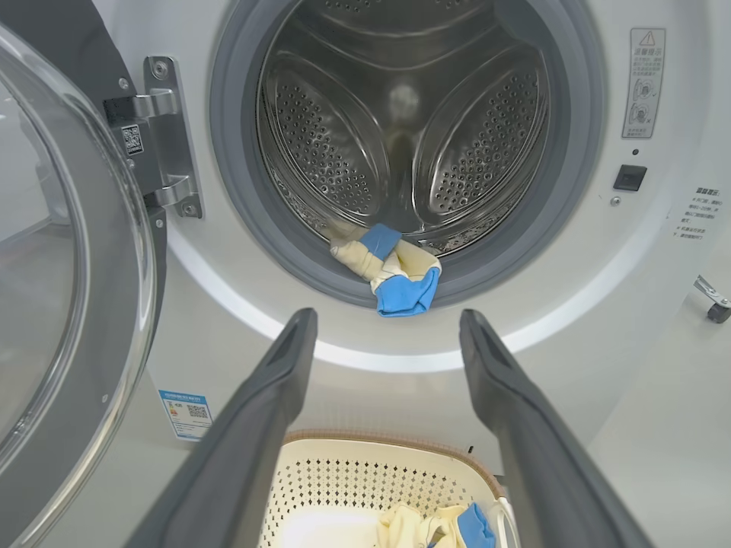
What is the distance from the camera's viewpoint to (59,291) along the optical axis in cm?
26.0

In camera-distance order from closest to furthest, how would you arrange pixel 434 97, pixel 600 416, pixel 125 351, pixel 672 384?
pixel 125 351 → pixel 434 97 → pixel 600 416 → pixel 672 384

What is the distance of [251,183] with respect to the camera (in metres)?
0.350

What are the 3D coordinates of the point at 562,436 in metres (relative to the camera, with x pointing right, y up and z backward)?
(0.035, -0.029, -0.065)

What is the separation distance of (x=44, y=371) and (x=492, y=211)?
390 mm

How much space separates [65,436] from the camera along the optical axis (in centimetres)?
23.5

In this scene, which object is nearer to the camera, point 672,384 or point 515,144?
point 515,144

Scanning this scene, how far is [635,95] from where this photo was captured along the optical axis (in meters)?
0.274

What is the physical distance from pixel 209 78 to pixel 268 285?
8.21 inches

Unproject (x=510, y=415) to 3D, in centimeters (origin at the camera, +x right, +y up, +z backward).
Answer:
(2.9, -2.8, -7.5)

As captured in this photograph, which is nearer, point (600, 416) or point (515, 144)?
point (515, 144)

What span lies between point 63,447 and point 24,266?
113 mm

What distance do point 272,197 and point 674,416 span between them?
2.649 ft

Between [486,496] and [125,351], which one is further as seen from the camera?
[486,496]

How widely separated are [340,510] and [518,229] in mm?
442

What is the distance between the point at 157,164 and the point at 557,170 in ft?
1.113

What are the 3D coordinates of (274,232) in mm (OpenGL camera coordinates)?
(-91, 42, -381)

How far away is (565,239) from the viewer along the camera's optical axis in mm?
352

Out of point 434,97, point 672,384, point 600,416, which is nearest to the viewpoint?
point 434,97

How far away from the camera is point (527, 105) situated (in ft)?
1.022

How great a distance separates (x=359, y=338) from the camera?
45.0cm

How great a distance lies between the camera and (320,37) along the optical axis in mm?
307

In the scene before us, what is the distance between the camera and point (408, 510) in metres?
0.470
